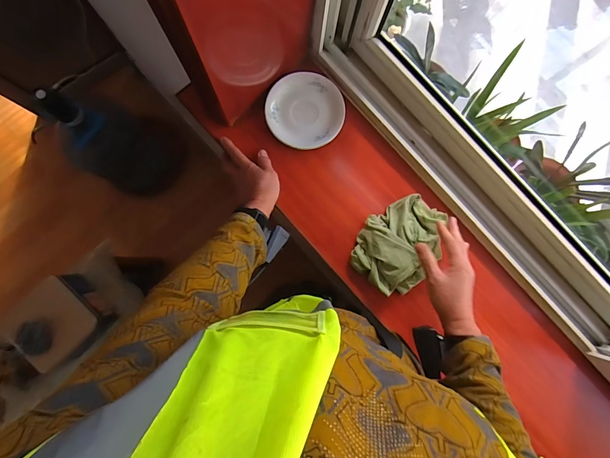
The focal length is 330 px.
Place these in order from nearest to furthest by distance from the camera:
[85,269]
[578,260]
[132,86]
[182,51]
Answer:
1. [182,51]
2. [578,260]
3. [85,269]
4. [132,86]

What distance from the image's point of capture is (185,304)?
1.171 ft

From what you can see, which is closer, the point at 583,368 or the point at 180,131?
the point at 583,368

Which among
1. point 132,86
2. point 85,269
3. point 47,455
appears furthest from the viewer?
point 132,86

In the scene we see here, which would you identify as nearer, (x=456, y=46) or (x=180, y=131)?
(x=180, y=131)

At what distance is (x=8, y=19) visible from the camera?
113.1 cm

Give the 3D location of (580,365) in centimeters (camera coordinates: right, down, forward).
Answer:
(52.6, 26.0, 62.9)

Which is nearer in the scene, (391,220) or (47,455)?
(47,455)

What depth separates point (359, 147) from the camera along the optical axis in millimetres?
612

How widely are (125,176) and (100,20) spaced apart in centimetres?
57.0

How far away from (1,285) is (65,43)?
1.049 meters

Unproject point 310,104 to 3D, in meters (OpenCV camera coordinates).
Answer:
(0.011, -0.233, 0.617)

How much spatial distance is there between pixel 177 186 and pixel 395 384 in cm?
137.0

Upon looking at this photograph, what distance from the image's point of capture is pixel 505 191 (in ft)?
1.868

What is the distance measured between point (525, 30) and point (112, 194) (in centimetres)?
211.4

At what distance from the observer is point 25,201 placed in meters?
1.399

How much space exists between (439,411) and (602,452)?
665mm

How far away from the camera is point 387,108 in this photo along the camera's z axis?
62.2 cm

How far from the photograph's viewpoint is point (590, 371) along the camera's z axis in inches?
24.48

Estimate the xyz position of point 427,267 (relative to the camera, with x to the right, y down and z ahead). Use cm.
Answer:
(18.4, 5.8, 49.4)

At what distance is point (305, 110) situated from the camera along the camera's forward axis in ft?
2.024

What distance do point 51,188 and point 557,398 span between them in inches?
69.76

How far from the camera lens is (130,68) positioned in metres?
1.385
